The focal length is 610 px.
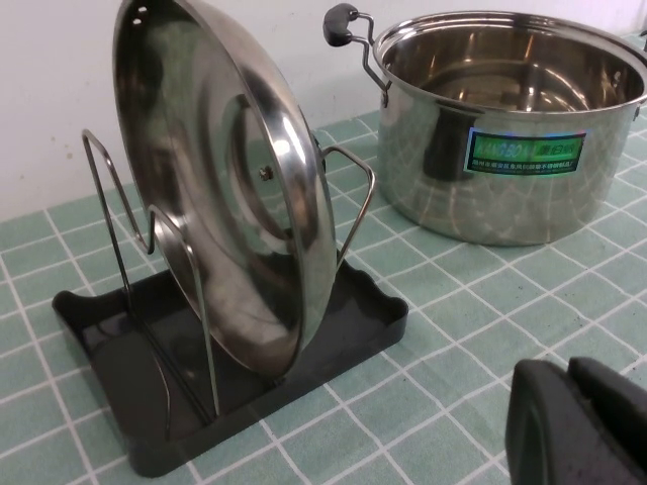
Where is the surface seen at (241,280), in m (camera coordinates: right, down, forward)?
(-0.054, 0.020, 0.417)

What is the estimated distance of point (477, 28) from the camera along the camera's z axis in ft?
2.015

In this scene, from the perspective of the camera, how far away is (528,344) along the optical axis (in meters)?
0.440

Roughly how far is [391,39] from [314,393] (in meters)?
0.346

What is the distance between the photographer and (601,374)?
10.3cm

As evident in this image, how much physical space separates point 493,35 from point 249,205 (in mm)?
360

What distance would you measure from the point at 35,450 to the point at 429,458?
239 mm

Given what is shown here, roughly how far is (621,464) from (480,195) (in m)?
0.438

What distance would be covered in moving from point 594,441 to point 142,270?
0.473m

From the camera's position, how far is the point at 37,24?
0.499 m

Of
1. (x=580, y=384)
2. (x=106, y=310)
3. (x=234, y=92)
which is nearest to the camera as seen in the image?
(x=580, y=384)

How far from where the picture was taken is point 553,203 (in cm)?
50.4

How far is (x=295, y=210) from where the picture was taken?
0.871 ft

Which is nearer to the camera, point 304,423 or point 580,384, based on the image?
point 580,384

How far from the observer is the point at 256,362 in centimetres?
38.5

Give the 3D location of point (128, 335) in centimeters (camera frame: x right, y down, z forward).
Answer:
(-14.2, 6.4, 45.8)

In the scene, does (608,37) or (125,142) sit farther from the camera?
(608,37)

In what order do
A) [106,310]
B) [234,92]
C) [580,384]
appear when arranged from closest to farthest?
[580,384], [234,92], [106,310]

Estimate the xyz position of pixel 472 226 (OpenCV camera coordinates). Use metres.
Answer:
(0.131, -0.020, 0.522)

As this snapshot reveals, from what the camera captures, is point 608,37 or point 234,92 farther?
point 608,37

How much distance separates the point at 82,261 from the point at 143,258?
5.1 cm

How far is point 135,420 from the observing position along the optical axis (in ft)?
1.284

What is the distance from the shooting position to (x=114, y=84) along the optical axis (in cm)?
38.7
